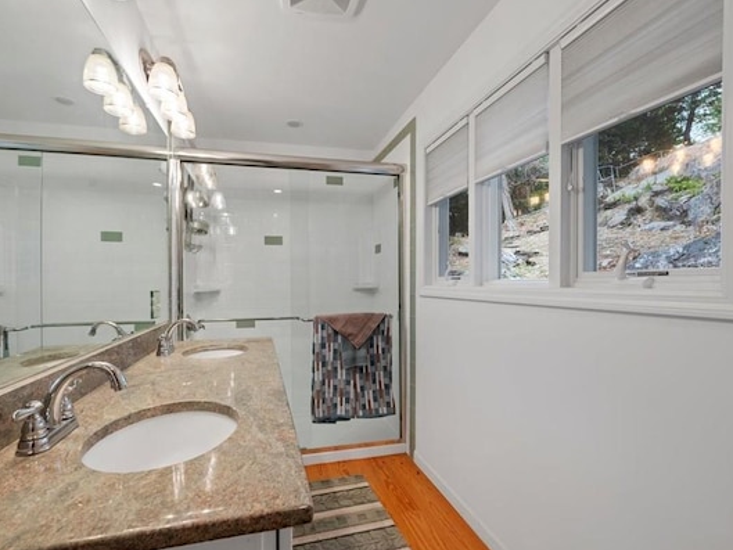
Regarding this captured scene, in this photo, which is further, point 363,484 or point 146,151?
point 363,484

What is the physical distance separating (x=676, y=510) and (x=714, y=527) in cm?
7

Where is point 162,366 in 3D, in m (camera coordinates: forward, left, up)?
(1.27, 0.78, -0.35)

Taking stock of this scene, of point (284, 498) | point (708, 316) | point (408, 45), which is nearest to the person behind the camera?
point (284, 498)

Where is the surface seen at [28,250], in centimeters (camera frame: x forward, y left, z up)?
(77, 80, 6)

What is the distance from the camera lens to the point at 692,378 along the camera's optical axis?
814mm

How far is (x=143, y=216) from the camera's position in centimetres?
144

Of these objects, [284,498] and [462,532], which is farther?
[462,532]

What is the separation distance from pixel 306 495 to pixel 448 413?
59.9 inches

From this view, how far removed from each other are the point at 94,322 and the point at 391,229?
1900 millimetres

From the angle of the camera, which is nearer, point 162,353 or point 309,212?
point 162,353

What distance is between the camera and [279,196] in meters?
2.77

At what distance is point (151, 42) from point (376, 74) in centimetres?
114

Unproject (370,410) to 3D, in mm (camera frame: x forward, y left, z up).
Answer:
(2335, -20, -931)

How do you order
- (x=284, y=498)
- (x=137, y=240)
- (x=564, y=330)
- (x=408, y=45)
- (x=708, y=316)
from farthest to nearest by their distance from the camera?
(x=408, y=45), (x=137, y=240), (x=564, y=330), (x=708, y=316), (x=284, y=498)

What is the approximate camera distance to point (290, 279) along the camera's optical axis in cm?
272

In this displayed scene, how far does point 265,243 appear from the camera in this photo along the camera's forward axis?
109 inches

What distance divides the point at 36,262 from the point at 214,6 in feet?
4.22

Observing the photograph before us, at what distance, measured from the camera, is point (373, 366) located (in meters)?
2.38

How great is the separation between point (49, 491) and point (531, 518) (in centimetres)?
146

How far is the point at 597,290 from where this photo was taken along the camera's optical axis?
3.47ft

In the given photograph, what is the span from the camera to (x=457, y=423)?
177cm

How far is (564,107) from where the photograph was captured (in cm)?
119
